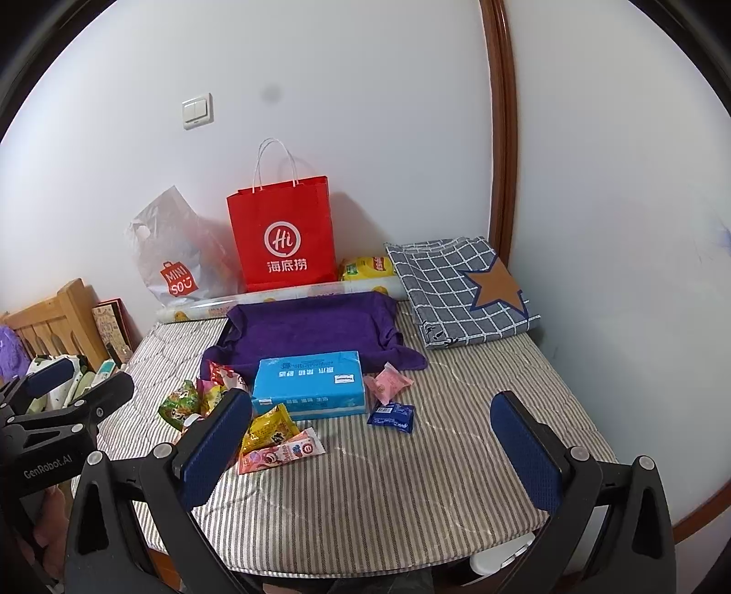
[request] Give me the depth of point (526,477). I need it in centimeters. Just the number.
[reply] 7.2
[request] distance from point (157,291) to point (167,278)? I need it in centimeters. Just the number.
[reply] 5.7
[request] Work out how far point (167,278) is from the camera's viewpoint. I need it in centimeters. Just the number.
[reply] 56.1
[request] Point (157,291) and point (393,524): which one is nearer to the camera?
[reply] point (393,524)
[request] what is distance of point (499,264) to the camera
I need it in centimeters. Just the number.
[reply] 61.6
